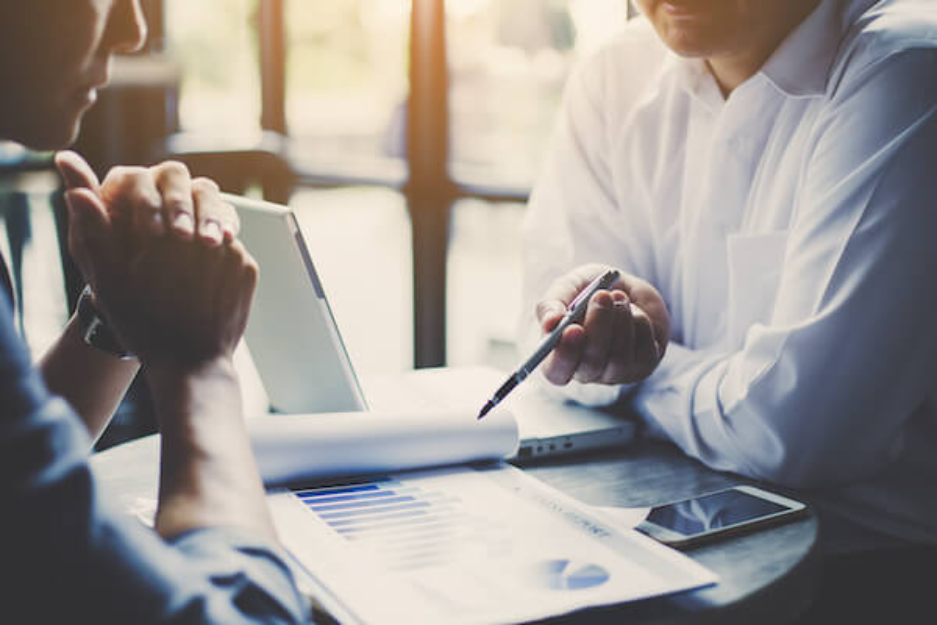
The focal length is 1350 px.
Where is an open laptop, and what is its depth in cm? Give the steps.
Location: (331, 374)
Endpoints: (256, 296), (619, 446)
Apparent span = sqrt((619 - 256)**2 + (446 - 296)**2) = 393 px
Physical span ~ 32.0 cm
Depth = focal length * physical span / apparent span = 1350 * 32.0 / 393 = 109.9 cm
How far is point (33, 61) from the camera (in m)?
0.881
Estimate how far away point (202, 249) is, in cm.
90.6
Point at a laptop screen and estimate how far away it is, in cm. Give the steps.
Location: (292, 319)
Endpoints: (256, 200), (322, 411)
Apparent span = sqrt((322 - 256)**2 + (411 - 200)**2) = 221 px
Physical span ~ 17.6 cm
Depth = focal length * physical span / apparent span = 1350 * 17.6 / 221 = 107.5 cm
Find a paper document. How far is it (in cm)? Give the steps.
Location: (375, 441)
Endpoints: (253, 447), (516, 435)
Apparent span = sqrt((516 - 253)**2 + (447 - 435)**2) = 263 px
Physical span ~ 19.9 cm
Depth = focal length * physical span / apparent span = 1350 * 19.9 / 263 = 102.1 cm
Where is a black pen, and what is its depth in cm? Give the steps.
Location: (552, 338)
Endpoints: (480, 417), (614, 269)
Apparent span = sqrt((614 - 480)**2 + (417 - 269)**2) = 200 px
Physical span ~ 15.9 cm
Depth = focal length * physical span / apparent span = 1350 * 15.9 / 200 = 107.3 cm
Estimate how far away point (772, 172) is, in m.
1.230
